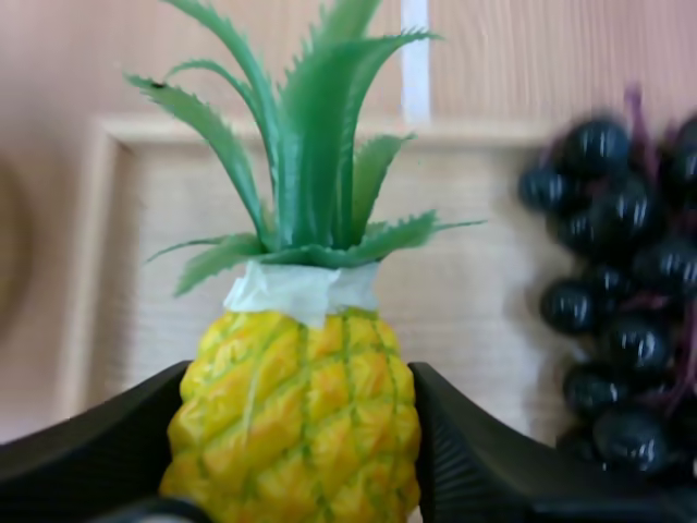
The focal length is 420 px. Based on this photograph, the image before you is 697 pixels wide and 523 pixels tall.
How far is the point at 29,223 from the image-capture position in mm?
141

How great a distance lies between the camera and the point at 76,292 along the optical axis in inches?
5.52

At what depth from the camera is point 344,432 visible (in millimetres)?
77

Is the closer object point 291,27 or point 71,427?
point 71,427

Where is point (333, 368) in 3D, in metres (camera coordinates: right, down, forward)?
(-0.003, 0.020, 0.081)

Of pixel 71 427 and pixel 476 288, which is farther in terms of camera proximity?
pixel 476 288

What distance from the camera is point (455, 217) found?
137mm

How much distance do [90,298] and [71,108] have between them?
0.07 m

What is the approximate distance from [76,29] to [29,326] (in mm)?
104

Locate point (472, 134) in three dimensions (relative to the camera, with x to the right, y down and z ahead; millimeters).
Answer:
(40, -43, 139)

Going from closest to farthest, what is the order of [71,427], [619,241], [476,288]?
[71,427] < [619,241] < [476,288]

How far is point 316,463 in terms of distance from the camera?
7.4 centimetres

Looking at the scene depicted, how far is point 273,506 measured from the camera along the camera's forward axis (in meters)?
0.07

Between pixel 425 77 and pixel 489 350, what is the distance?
0.09m

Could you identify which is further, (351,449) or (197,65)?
(197,65)

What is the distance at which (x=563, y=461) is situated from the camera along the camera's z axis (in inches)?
2.53

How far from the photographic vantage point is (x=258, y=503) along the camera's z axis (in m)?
0.07

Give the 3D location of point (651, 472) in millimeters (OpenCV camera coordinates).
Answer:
(73, 50, 102)

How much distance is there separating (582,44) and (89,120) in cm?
17.2

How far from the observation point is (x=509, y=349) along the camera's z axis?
133mm

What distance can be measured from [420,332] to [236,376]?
70 mm

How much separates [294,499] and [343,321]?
3.3 cm

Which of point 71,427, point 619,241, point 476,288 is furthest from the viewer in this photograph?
point 476,288
